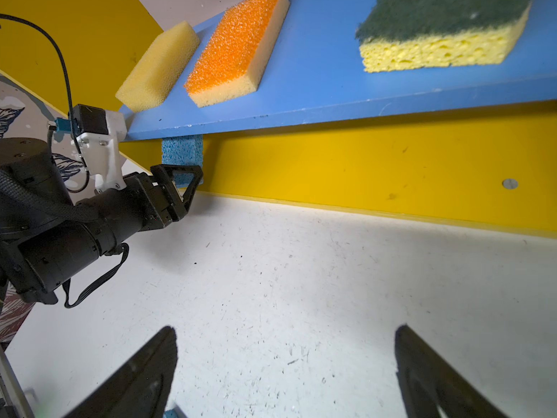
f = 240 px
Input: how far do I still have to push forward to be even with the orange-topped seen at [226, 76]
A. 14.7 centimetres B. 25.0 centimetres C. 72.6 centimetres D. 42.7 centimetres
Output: A
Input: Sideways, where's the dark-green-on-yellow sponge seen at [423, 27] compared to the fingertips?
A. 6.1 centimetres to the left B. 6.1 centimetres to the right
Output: B
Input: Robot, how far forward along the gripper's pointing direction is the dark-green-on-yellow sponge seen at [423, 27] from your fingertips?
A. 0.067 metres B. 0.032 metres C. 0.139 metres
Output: A
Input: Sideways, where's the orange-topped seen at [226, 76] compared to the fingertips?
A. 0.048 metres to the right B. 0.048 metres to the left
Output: B
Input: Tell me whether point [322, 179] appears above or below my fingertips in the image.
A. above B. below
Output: A
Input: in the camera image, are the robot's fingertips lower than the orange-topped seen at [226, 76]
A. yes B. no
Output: A
